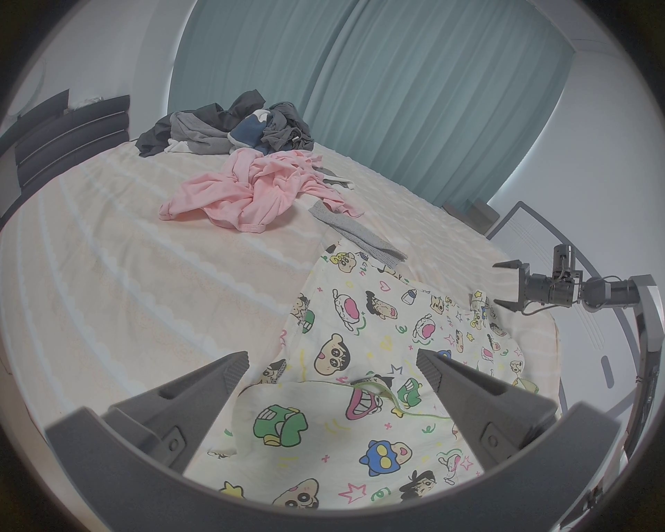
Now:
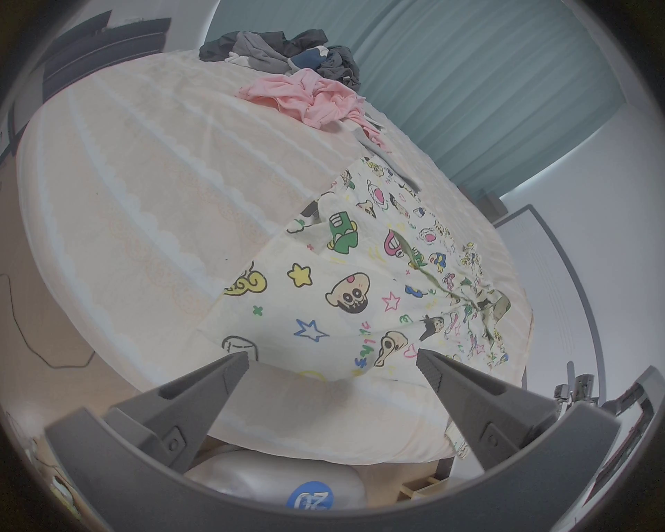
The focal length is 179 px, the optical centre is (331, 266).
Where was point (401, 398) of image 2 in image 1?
out of view
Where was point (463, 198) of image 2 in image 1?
[453, 221]
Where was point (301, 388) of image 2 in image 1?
out of view
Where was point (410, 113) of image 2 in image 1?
[378, 147]
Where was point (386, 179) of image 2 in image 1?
[360, 270]
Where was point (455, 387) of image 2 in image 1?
on the gripper
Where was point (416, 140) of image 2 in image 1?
[390, 173]
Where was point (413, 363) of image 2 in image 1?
hidden
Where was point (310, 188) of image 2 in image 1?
[251, 359]
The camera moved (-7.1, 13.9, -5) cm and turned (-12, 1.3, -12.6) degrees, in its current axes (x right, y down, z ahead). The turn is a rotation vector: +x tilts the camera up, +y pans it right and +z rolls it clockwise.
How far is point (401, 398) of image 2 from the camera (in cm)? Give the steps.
Same point in image 1: out of view, so can't triangulate
Depth by eye ≈ 16.0 cm
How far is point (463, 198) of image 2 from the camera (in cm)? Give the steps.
Same point in image 1: (453, 221)
Lens distortion: too large to triangulate
Depth by eye ≈ 94.8 cm
